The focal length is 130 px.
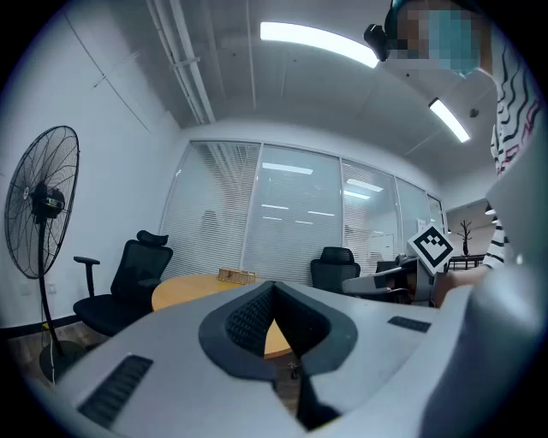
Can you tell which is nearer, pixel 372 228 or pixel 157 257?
pixel 157 257

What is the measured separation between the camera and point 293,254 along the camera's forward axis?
1.378 meters

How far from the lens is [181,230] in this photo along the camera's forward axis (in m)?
1.357

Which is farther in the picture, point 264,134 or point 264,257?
point 264,134

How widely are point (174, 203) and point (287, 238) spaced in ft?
4.872

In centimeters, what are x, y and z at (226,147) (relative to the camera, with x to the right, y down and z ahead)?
(-65.8, -100.0, 163.1)

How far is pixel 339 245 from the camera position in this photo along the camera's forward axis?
1425mm

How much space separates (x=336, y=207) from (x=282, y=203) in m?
0.698

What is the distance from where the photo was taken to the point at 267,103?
5.904 feet

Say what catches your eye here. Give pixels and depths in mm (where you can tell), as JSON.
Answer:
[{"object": "pedestal fan", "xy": [39, 200]}, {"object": "round table", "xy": [184, 290], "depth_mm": 633}, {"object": "wicker basket", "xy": [235, 276], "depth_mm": 1001}]

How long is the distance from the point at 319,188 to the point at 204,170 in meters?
1.522

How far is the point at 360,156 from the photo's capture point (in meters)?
1.748

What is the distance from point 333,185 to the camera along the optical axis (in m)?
1.590

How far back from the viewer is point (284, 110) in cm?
179.3

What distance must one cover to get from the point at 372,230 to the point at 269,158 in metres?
1.688

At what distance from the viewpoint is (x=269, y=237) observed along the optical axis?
1.404 m

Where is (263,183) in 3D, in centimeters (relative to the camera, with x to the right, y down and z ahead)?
(-12.1, -42.4, 153.3)

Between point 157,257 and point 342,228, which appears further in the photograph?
point 342,228
